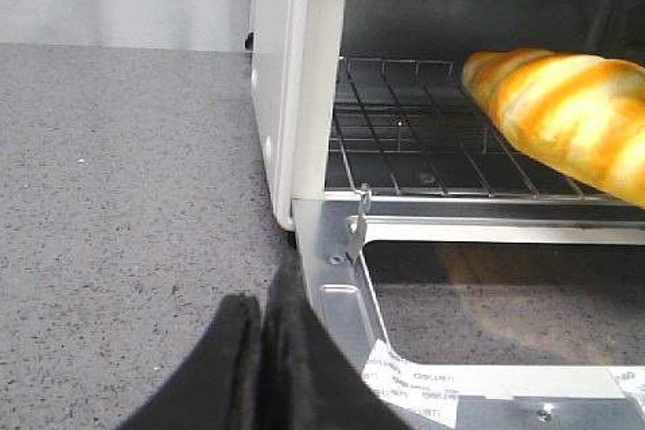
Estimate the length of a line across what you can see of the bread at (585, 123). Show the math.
Physical size ≈ 6.4 cm
Endpoints: (564, 175), (613, 59)
Apparent size = √((613 − 564)² + (175 − 59)²) = 126 px
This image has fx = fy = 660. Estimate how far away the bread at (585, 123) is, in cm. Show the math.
Distance = focal length × physical size / apparent size = 660 × 6.4 / 126 = 33.5 cm
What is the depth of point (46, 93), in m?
0.593
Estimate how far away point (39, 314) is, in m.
0.337
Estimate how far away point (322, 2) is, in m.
0.315
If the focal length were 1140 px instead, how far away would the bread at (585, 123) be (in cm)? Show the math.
Distance = focal length × physical size / apparent size = 1140 × 6.4 / 126 = 57.9 cm
